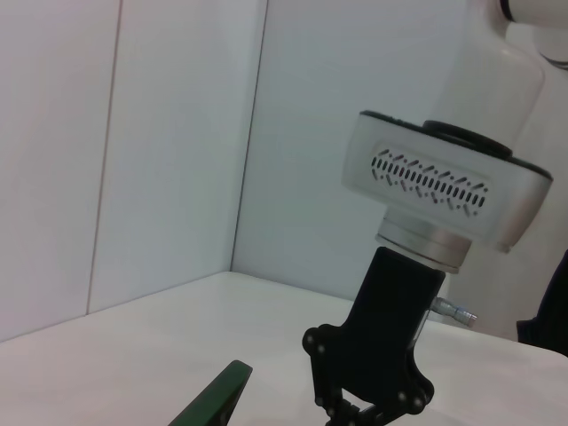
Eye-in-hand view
[request] Camera-wise, the white wall at (160, 134) or the point at (229, 185), which is closer?
[reply] the white wall at (160, 134)
[request] Could you estimate how far the point at (189, 212) is from the camera?
[reply] 889 mm
[request] Tell me which of the point at (278, 20) and the point at (103, 261) is more distant from the lens.
[reply] the point at (278, 20)
